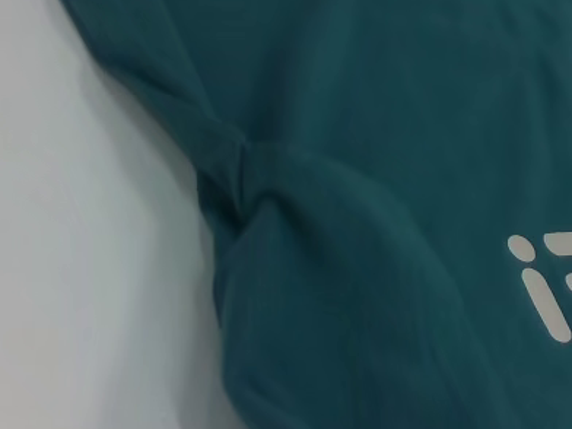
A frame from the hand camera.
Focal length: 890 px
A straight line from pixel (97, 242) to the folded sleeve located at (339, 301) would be 0.084 m long.
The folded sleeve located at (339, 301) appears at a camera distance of 0.305 m.
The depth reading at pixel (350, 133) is 0.375 m.
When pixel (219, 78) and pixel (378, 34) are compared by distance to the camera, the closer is pixel (219, 78).
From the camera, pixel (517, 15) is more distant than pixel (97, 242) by 0.189 m.
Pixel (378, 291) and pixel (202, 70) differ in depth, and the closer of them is pixel (378, 291).
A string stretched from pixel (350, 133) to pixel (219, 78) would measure 0.059 m.
